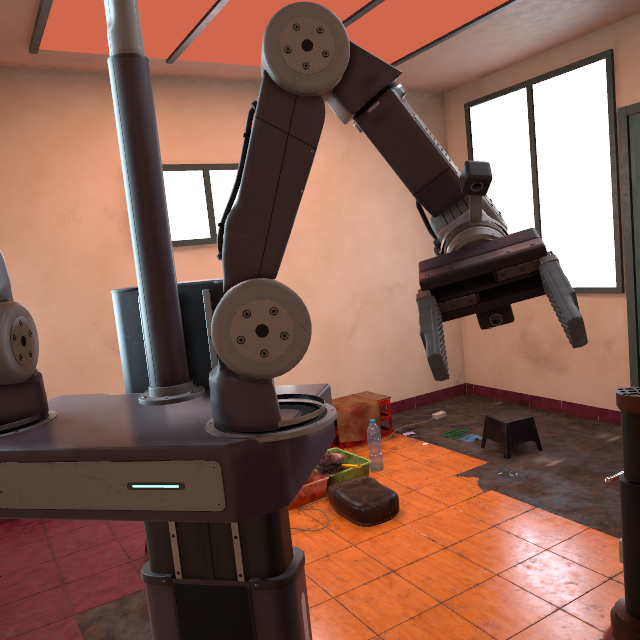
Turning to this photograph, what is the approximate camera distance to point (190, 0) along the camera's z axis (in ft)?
9.03

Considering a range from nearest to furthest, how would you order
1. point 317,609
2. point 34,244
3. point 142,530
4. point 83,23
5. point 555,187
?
point 317,609
point 83,23
point 142,530
point 34,244
point 555,187

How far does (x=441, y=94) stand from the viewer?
501.7 cm

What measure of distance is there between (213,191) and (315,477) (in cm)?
199.7

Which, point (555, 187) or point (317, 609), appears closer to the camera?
point (317, 609)

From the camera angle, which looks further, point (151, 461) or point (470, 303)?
point (151, 461)

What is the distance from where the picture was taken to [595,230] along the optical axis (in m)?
4.01

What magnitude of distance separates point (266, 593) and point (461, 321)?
15.011 ft

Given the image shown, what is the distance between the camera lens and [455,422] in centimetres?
451.8

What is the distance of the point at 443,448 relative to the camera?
156.36 inches

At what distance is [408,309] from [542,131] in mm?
1669

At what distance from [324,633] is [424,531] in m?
0.85

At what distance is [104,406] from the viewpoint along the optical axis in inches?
32.00

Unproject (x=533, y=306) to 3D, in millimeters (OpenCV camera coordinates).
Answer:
(1631, -103, 4547)

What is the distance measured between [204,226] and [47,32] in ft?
4.73

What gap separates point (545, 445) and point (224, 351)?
3.67 metres

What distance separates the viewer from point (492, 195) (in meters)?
4.73

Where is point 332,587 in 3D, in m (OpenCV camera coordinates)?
(0.052, 1.105, 2.459)

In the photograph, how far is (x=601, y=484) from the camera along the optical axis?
3176 millimetres

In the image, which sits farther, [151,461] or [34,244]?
[34,244]

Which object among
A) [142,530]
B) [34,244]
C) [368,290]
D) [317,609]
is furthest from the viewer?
[368,290]

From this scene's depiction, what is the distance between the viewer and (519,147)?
444.0cm

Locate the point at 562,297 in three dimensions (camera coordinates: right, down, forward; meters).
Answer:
(0.181, -0.017, 0.445)
